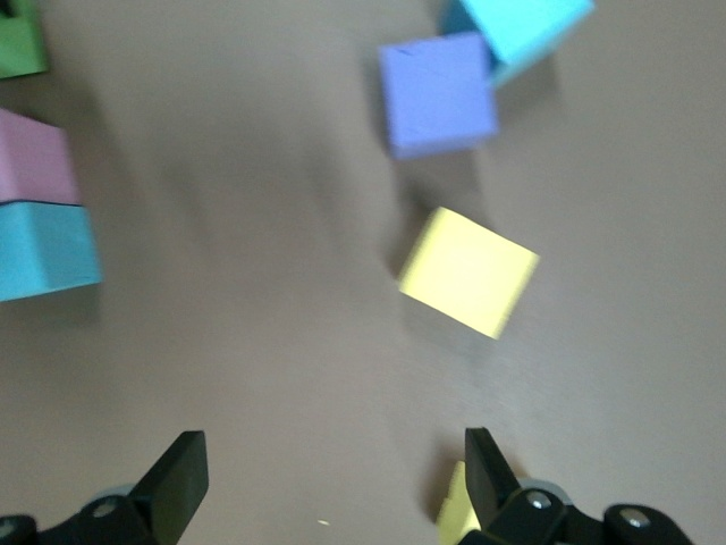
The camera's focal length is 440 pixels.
distance, fingertips to the yellow block at pixel (457,511) (meters): 0.204
pre-approach gripper alignment for the purple block at pixel (437,93) (meters; positive means right and down): [+0.055, -0.156]
end effector to the purple block at pixel (437,93) axial (meters): 0.117
